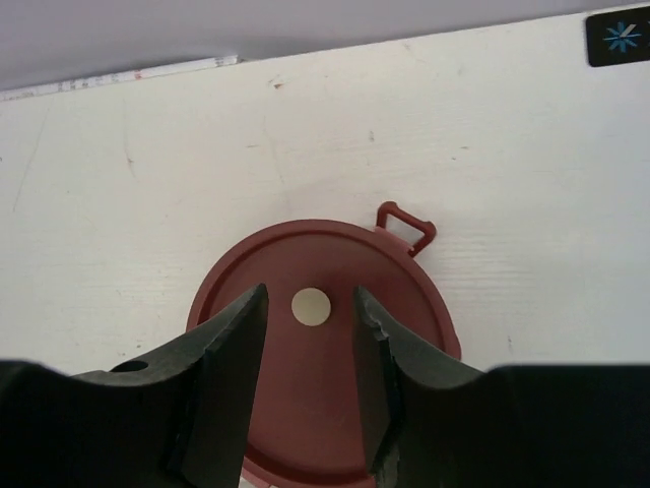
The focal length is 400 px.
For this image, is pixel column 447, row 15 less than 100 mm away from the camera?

no

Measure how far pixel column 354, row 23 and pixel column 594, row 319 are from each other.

about 252 mm

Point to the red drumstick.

not in frame

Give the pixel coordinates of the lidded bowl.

column 305, row 255

